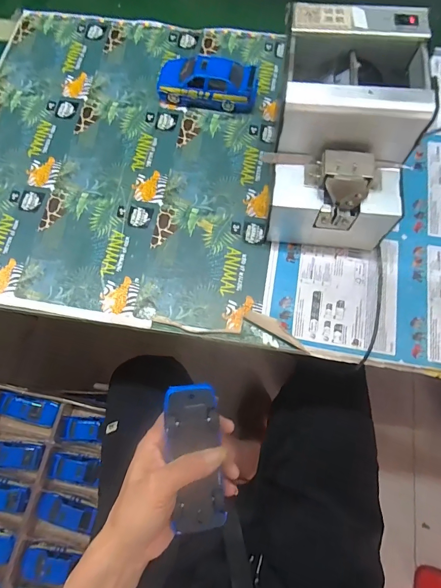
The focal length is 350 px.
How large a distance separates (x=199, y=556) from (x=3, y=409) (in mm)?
516

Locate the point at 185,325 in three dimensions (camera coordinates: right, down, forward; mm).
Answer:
(-38, 35, 383)

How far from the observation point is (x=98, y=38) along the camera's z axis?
1.710ft

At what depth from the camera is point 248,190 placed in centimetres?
43.5

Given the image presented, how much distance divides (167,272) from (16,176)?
9.54 inches

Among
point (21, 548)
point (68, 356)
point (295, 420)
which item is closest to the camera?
point (295, 420)

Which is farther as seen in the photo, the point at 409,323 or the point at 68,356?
the point at 68,356

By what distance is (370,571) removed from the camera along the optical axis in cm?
43.2

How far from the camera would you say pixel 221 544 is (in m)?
0.431

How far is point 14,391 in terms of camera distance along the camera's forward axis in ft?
2.391

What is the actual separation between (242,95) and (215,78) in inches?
1.52

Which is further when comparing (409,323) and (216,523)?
(409,323)

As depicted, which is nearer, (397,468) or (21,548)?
(21,548)

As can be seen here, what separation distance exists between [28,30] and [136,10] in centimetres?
106.3

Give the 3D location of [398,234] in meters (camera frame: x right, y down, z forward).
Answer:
(0.207, -0.069, 0.410)

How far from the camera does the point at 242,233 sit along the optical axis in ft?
1.366

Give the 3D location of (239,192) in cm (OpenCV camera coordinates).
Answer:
(2.3, -12.6, 43.5)

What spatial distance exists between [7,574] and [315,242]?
2.568 feet

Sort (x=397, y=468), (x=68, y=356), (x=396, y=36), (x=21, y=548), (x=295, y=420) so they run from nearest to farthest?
(x=396, y=36), (x=295, y=420), (x=21, y=548), (x=397, y=468), (x=68, y=356)

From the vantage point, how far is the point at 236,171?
0.444 meters

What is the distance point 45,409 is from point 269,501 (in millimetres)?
501

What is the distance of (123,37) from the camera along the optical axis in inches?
20.48

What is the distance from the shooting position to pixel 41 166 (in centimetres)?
45.6
